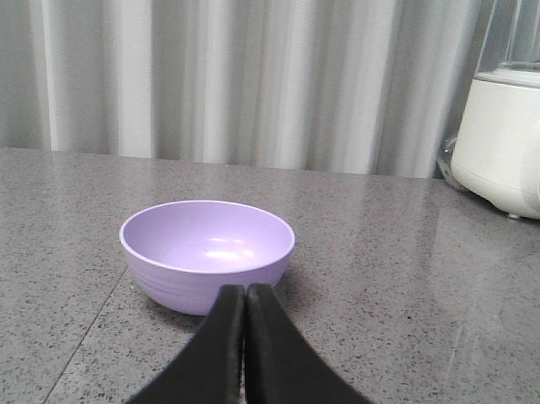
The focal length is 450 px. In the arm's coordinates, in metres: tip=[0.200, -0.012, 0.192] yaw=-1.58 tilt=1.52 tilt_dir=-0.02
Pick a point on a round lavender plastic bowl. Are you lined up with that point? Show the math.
Round lavender plastic bowl: pixel (187, 248)
Where the gripper would land, going straight down: below the picture
Gap right in the picture ≈ -0.039 m
Gap up in the picture ≈ 0.254 m
Picture right, in the arm's axes = (cos(yaw), sin(yaw)) = (cos(-1.58), sin(-1.58)) = (-0.009, -1.000)
Picture up, in the arm's axes = (-sin(yaw), cos(yaw)) = (1.000, -0.009)
Move = gap right × picture right + gap up × picture up = -0.039 × (-0.009, -1.000) + 0.254 × (1.000, -0.009) = (0.254, 0.037) m
New position = tip + move = (0.200, -0.012) + (0.254, 0.037) = (0.454, 0.025) m
Distance to move = √(0.254² + 0.037²) = 0.257 m
Lined up (within 0.02 m)? 0.257 ≥ 0.02, so no
